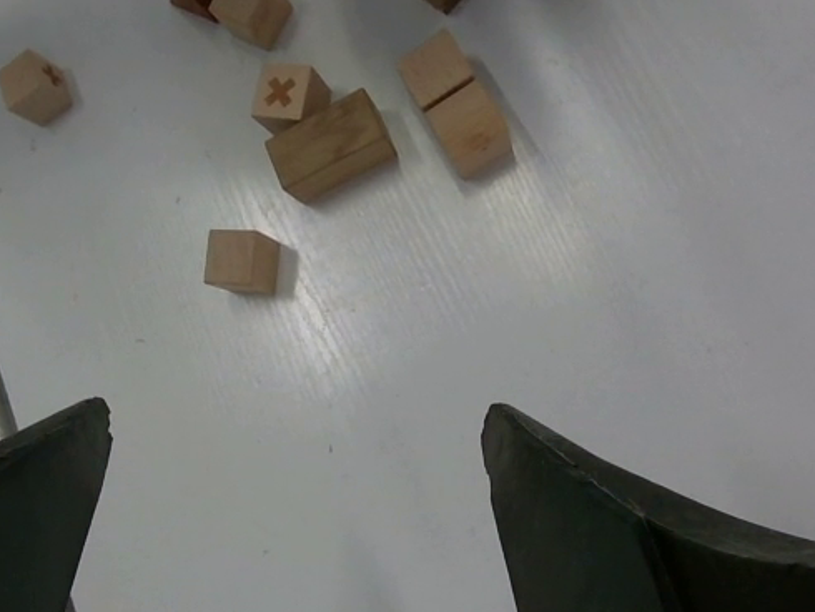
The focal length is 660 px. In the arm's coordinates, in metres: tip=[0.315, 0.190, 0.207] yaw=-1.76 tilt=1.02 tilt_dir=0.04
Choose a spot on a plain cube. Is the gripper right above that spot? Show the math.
Plain cube: at (35, 93)
Going straight down, the gripper lands at: (444, 410)
Offset right in the picture ≈ -0.251 m
Offset up in the picture ≈ 0.198 m
Picture right, in the arm's axes = (cos(yaw), sin(yaw)) = (cos(-1.76), sin(-1.76)) = (-0.188, -0.982)
Picture up, in the arm's axes = (-sin(yaw), cos(yaw)) = (0.982, -0.188)
Move = offset right × picture right + offset up × picture up = -0.251 × (-0.188, -0.982) + 0.198 × (0.982, -0.188) = (0.242, 0.209) m
Target = tip + move = (0.315, 0.190) + (0.242, 0.209) = (0.557, 0.399) m
Length of the move = √(0.242² + 0.209²) = 0.320 m
Lined up (within 0.02 m)? 0.320 ≥ 0.02, so no
